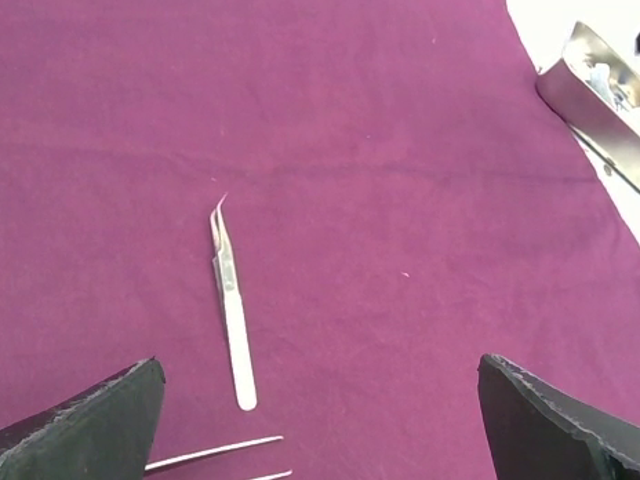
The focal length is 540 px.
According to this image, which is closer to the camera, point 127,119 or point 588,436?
point 588,436

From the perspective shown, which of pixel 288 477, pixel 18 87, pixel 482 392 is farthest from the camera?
pixel 18 87

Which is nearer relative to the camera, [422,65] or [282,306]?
[282,306]

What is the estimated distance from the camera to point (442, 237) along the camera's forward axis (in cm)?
38.2

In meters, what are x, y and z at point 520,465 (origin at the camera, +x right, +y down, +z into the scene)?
(0.043, 0.049, 0.110)

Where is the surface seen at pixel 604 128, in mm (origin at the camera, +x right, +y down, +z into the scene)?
(300, -117, 555)

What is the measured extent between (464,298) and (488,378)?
0.23 metres

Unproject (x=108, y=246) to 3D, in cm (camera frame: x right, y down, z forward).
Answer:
(-10.3, 0.3, 26.8)

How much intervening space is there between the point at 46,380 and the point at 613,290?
1.412 feet

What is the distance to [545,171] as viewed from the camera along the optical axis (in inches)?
19.58

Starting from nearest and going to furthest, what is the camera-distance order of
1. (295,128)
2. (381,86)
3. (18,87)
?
(18,87) < (295,128) < (381,86)

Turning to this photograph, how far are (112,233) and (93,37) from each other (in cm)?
13.6

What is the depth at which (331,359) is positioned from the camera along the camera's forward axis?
29.0 cm

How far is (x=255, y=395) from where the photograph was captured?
0.855ft

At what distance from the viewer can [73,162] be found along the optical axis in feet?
0.93

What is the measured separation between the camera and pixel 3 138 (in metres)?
0.27

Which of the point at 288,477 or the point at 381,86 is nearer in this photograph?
the point at 288,477

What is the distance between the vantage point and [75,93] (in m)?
0.31

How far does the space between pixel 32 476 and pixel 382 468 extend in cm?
21.5

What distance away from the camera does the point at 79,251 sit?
0.26 meters

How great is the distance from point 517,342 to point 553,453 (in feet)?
0.94

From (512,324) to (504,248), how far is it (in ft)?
0.22

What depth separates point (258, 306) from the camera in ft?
0.94
